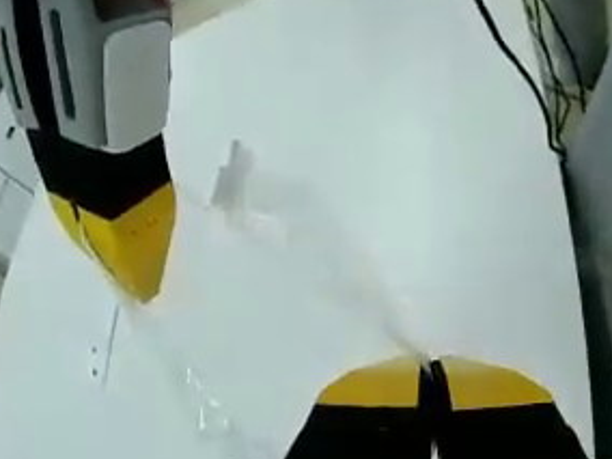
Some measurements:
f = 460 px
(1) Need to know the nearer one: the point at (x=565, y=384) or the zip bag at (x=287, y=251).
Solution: point at (x=565, y=384)
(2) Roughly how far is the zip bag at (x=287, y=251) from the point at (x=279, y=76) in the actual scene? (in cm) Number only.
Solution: 28.2
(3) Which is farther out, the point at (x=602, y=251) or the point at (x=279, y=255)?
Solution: point at (x=279, y=255)
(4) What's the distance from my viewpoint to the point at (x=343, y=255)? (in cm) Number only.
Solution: 42.7
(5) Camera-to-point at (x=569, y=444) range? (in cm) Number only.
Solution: 6.5
